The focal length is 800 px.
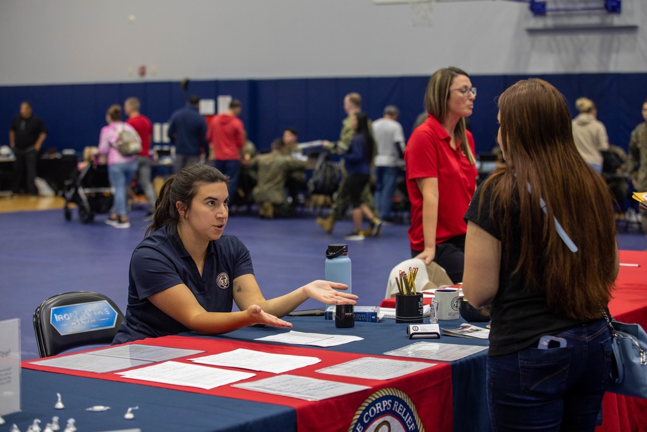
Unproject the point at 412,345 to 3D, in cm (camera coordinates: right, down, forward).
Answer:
(27, 40, 246)

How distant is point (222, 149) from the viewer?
12453 mm

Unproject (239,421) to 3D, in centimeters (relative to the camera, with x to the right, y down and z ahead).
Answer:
(-18, 43, 168)

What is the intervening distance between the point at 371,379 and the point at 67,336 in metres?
1.42

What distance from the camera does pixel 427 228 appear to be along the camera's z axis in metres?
3.80

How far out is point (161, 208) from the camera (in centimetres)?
295

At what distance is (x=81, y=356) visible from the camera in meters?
2.37

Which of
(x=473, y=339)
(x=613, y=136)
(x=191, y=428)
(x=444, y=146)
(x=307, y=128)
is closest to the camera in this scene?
(x=191, y=428)

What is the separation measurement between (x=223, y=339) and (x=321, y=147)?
467 inches

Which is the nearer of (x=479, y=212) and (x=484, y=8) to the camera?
(x=479, y=212)

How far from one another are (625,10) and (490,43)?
7.13ft

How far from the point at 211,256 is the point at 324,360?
0.83 meters

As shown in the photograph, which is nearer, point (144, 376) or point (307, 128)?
point (144, 376)

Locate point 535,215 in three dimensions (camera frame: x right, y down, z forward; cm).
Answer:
(49, 0, 186)

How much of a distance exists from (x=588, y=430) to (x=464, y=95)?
84.9 inches

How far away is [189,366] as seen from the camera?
2172 millimetres

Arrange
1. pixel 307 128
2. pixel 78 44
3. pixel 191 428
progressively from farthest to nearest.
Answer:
pixel 78 44, pixel 307 128, pixel 191 428

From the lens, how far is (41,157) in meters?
16.8

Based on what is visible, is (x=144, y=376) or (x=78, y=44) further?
(x=78, y=44)

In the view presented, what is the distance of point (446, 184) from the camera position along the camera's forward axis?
389 cm

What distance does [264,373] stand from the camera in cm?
210

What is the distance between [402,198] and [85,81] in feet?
30.8

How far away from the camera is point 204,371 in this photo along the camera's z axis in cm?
211
